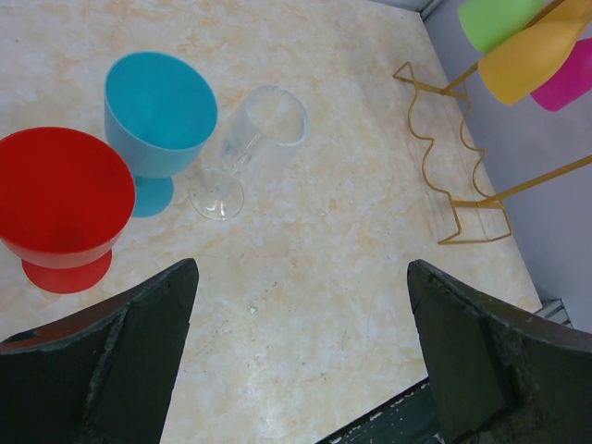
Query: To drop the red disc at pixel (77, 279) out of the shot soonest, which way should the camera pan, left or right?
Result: right
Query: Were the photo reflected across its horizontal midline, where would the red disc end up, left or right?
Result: left
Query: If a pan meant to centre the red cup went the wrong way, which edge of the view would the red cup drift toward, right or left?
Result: left
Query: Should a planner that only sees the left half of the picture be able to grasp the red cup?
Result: yes
